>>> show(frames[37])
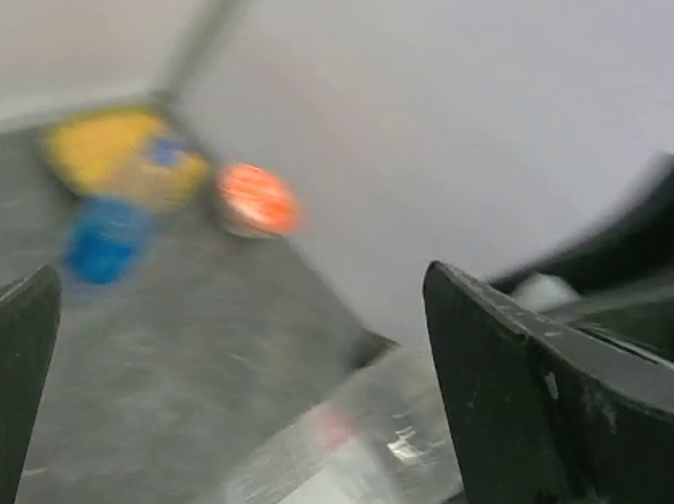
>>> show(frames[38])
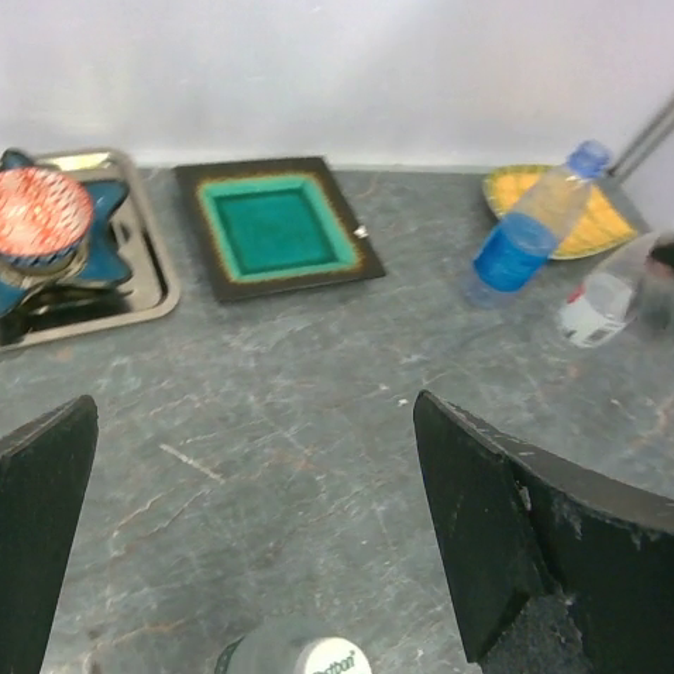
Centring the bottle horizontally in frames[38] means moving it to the left.
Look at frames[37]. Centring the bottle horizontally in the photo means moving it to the right.
